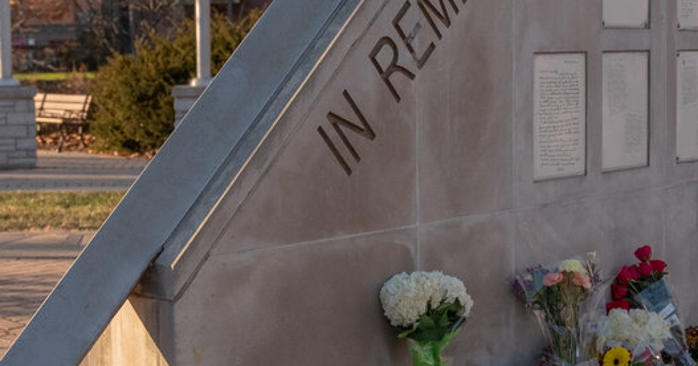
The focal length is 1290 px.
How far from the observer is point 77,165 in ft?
60.8

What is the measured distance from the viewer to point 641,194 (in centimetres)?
695

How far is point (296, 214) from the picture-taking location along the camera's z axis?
5041mm

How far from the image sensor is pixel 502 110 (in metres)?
6.02

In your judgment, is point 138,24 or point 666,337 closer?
point 666,337

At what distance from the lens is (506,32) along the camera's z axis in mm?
6017

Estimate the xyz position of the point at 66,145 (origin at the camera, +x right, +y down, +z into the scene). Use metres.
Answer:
(-4.89, -0.65, 22.29)

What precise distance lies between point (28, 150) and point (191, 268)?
1390 cm

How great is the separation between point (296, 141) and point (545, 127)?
1.73m

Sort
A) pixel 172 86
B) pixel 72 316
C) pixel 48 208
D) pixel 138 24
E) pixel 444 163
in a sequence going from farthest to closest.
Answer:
pixel 138 24 > pixel 172 86 > pixel 48 208 > pixel 444 163 > pixel 72 316

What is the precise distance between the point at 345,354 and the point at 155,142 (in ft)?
49.1

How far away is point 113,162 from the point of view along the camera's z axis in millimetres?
18876

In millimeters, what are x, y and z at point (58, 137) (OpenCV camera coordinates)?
(-5128, -809, 22756)

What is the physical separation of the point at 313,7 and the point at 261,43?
282 millimetres

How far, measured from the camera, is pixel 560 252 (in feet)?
21.0

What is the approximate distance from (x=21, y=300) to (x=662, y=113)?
14.4ft

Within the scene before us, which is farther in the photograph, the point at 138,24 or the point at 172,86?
the point at 138,24

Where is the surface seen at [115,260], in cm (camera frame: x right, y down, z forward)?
(-84, 28, 465)

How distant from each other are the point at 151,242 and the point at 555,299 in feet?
6.90

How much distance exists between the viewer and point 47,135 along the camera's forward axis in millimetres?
23092

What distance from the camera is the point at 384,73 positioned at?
212 inches

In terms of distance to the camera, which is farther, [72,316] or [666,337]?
[666,337]

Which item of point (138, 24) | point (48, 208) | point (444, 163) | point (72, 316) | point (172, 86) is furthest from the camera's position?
point (138, 24)
